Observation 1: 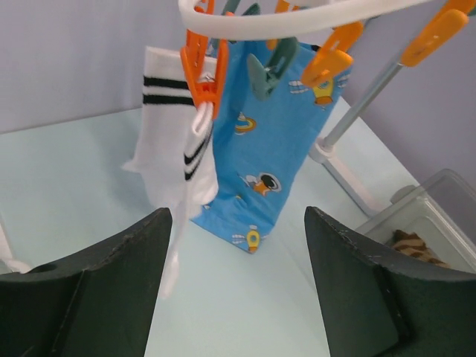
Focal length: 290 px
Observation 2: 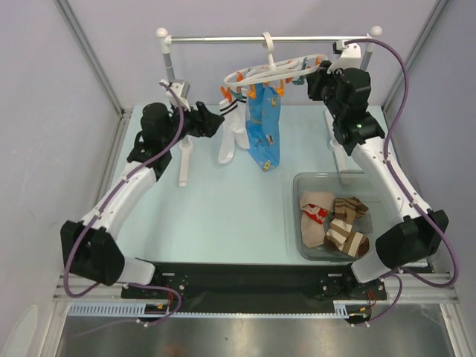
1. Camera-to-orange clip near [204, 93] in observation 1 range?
Approximately 20.0 centimeters.
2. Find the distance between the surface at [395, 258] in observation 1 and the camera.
Approximately 8.2 centimeters.
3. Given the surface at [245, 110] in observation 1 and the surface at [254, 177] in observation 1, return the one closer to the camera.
The surface at [245, 110] in observation 1.
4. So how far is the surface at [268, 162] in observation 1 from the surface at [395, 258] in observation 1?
Approximately 31.3 centimeters.
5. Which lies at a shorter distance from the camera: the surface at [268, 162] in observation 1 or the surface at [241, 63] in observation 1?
The surface at [241, 63] in observation 1.
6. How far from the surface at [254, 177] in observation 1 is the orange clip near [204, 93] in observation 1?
Approximately 23.4 centimeters.
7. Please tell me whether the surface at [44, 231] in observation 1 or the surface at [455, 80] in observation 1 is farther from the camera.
The surface at [455, 80] in observation 1.
